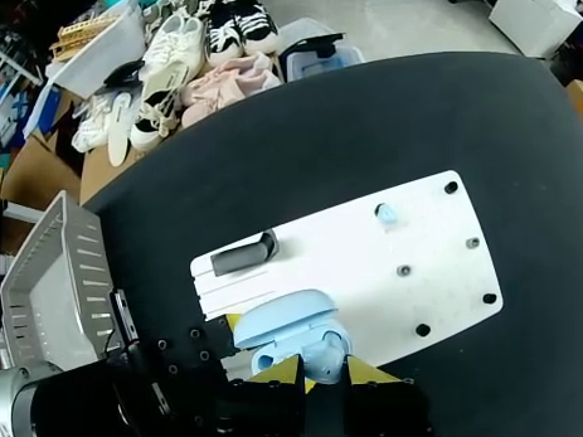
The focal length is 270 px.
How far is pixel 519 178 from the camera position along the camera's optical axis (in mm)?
233

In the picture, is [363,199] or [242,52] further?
[242,52]

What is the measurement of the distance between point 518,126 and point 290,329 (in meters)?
0.382

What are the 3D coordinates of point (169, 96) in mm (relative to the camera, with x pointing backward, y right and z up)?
(-558, -304, 308)

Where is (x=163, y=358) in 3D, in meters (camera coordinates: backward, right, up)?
(-0.113, -0.070, -0.069)

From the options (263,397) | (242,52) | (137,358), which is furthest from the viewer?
(242,52)

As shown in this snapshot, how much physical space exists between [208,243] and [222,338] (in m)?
0.169

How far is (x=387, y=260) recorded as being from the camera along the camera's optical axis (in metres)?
0.232

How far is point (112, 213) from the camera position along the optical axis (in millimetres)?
314

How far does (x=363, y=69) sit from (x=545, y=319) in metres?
0.390

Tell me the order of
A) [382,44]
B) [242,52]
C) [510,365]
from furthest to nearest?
[382,44], [242,52], [510,365]

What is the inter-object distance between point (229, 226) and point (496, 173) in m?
0.309

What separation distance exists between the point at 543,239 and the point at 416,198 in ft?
0.601

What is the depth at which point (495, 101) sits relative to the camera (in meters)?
0.262

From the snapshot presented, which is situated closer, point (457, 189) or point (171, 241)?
point (457, 189)

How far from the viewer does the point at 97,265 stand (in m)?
0.275

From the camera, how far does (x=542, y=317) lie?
0.627 ft

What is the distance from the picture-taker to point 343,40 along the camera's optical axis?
102.6 cm

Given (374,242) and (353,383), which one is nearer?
(353,383)

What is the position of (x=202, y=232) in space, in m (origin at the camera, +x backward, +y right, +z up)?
(-0.279, -0.098, -0.013)

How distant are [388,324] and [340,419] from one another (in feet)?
0.379

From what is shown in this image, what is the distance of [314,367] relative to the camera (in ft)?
0.323

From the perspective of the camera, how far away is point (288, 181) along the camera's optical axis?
27.5 cm
